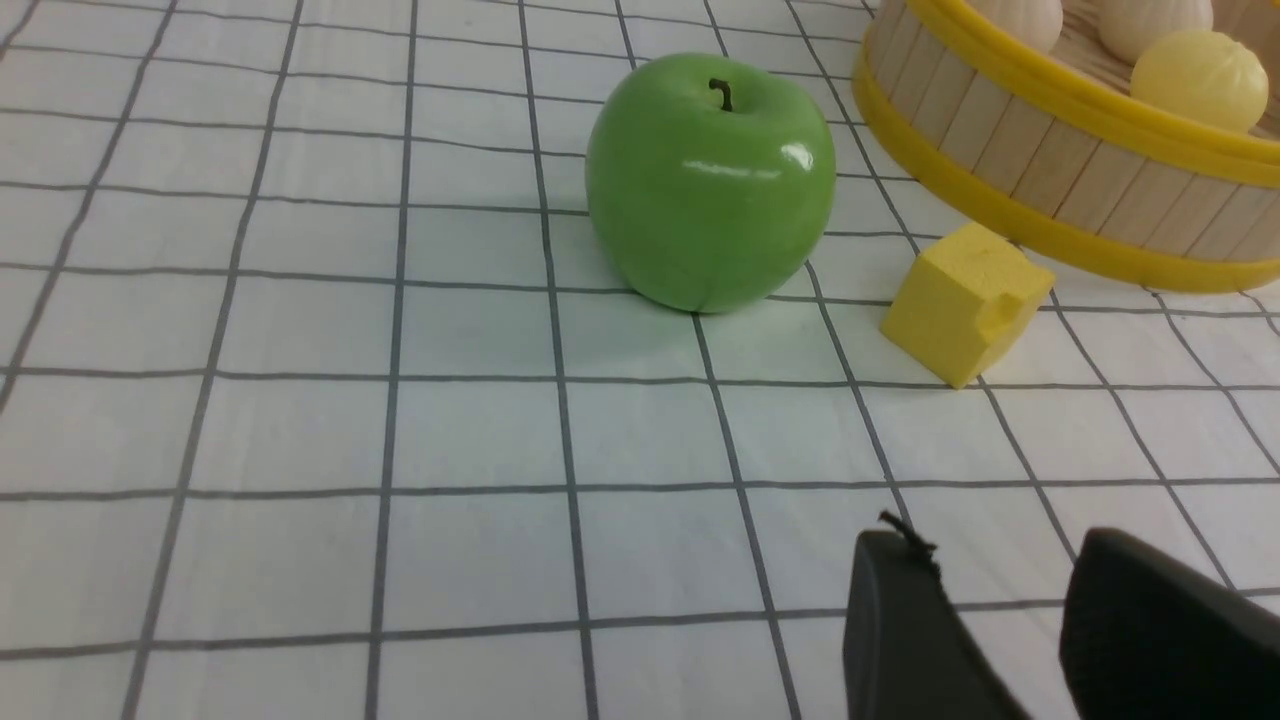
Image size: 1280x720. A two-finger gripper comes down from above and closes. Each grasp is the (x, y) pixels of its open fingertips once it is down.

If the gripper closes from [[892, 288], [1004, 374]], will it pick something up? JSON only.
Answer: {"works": true}

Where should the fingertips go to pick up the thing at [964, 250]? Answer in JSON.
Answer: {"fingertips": [[895, 284], [1009, 373]]}

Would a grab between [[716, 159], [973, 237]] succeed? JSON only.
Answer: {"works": false, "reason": "finger_hits_object"}

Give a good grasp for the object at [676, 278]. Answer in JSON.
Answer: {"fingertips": [[573, 147], [841, 226]]}

